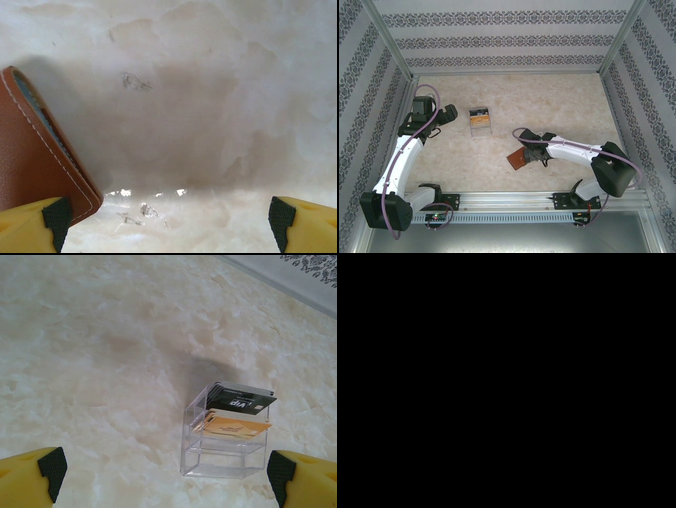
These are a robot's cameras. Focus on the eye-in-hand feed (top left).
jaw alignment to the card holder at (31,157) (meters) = left: 0.057 and up: 0.025
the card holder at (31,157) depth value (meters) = 0.085
